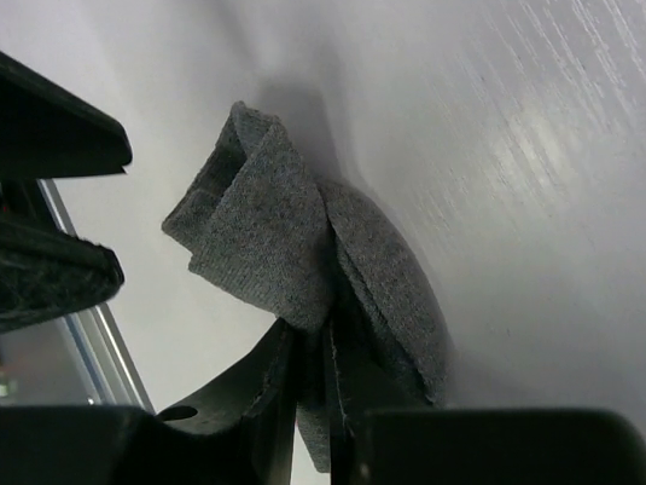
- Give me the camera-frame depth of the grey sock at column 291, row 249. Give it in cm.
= 13.0
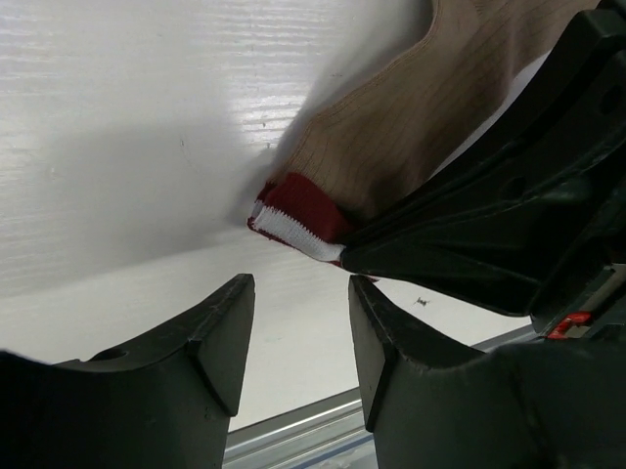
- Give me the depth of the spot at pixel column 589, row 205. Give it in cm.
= 11.8
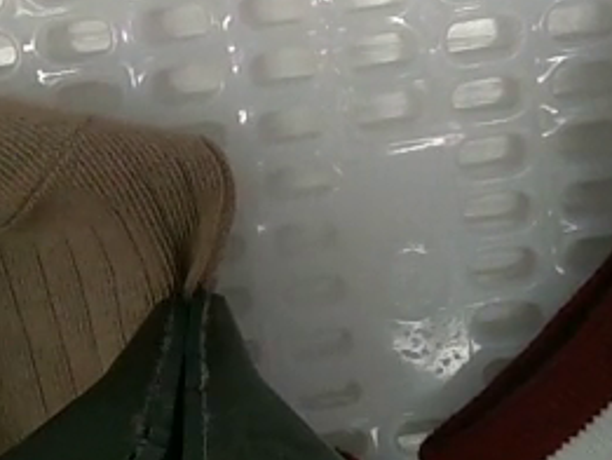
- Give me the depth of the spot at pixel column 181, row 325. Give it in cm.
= 12.8
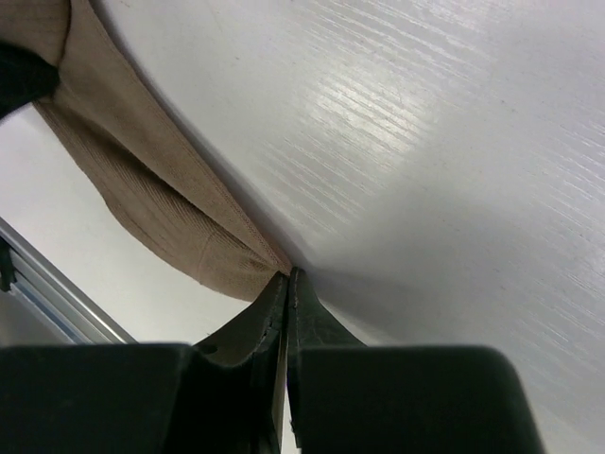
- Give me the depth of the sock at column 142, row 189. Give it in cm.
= 16.8
